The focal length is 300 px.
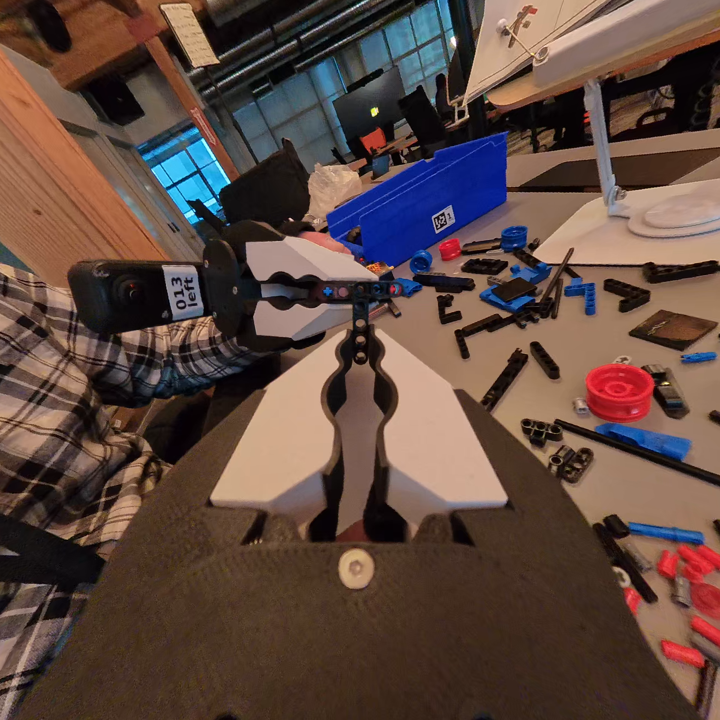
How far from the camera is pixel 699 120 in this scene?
1316 millimetres

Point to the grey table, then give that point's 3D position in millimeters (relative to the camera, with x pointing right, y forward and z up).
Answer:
(506,350), at (128, 264, 8)

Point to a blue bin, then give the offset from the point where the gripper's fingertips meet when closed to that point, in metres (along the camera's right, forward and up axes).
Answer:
(420, 218), offset (0.098, 0.338, 0.215)

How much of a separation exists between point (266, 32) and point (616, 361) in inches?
248.41

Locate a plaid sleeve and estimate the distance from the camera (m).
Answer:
(78, 389), 0.279 m

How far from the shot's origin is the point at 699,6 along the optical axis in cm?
18.9

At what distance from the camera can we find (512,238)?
38.0 cm

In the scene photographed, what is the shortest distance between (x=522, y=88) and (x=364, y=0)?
6.936 metres

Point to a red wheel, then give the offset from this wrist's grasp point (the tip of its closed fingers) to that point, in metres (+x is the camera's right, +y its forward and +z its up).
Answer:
[619, 391], offset (0.157, 0.031, -0.034)

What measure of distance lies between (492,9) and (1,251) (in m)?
2.794

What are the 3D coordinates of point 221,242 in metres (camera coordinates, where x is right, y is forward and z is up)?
(-0.099, 0.216, 0.084)

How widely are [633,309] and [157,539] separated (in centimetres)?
32.2

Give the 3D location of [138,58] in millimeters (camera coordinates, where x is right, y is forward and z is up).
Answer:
(-2953, 4035, 4030)

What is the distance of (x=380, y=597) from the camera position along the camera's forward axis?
46 mm

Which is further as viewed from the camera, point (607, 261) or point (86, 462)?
point (607, 261)

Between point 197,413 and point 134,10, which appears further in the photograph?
point 134,10

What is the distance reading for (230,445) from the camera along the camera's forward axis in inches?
2.97

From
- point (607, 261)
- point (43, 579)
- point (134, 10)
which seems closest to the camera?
point (43, 579)

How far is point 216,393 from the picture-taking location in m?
0.395

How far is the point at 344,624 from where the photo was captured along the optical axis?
43 mm

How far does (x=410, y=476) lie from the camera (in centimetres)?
6.8
